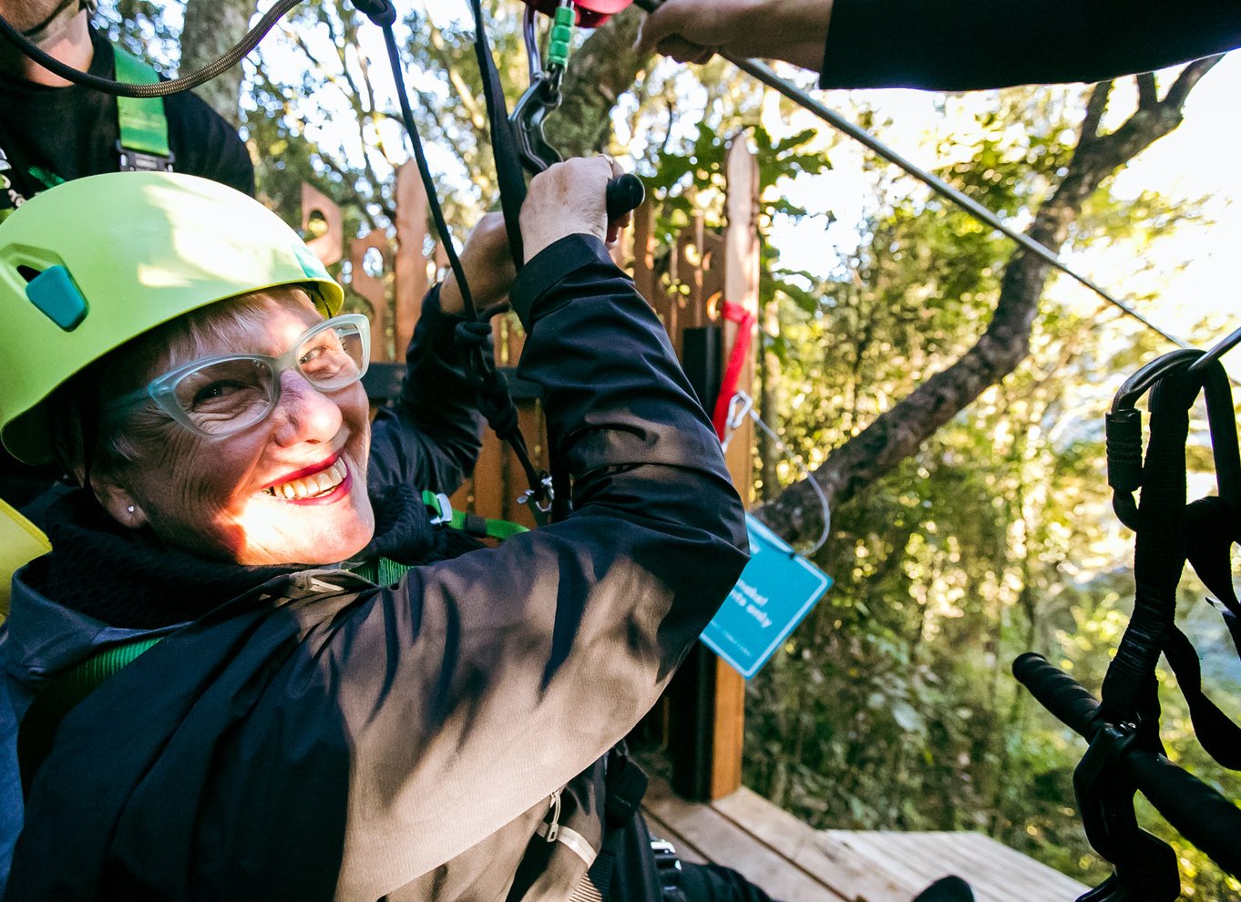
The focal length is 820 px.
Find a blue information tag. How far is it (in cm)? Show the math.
Pixel: (764, 602)
Endpoints: (733, 666), (791, 548)
Apparent span = sqrt((791 - 733)^2 + (666 - 548)^2) = 131 px
Real span ≈ 17.8 cm
Depth = focal length * real span / apparent span = 820 * 17.8 / 131 = 111.4 cm
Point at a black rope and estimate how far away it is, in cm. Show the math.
Pixel: (421, 157)
Endpoints: (384, 0), (470, 318)
Apparent span = sqrt((470 - 384)^2 + (318 - 0)^2) = 329 px
Real span ≈ 27.8 cm
Depth = focal length * real span / apparent span = 820 * 27.8 / 329 = 69.3 cm
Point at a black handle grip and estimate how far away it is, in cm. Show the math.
Pixel: (1058, 691)
Endpoints: (1018, 658), (1092, 723)
Apparent span = sqrt((1092 - 1018)^2 + (723 - 658)^2) = 98 px
Real span ≈ 6.9 cm
Depth = focal length * real span / apparent span = 820 * 6.9 / 98 = 57.7 cm
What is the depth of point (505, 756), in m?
0.515
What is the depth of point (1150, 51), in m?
0.573
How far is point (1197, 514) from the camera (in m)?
0.525
